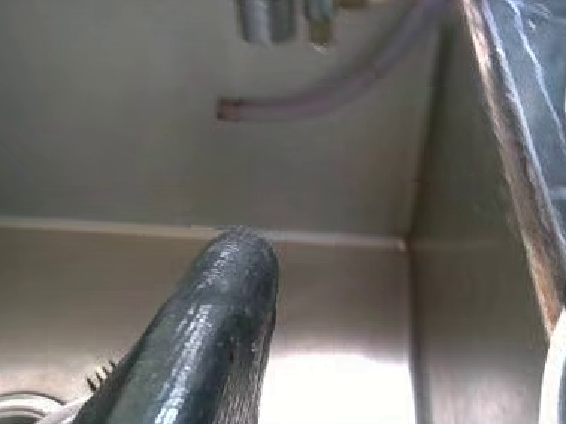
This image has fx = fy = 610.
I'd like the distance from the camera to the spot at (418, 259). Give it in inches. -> 16.3 inches
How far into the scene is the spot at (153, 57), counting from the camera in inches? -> 15.4 inches
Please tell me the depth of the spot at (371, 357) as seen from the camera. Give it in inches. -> 15.9 inches
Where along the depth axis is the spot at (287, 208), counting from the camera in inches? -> 18.5 inches
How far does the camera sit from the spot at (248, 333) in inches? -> 2.9 inches
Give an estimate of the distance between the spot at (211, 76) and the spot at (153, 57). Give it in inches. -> 1.5 inches
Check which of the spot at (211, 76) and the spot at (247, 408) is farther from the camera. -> The spot at (211, 76)
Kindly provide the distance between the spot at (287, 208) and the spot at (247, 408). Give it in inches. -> 15.7 inches
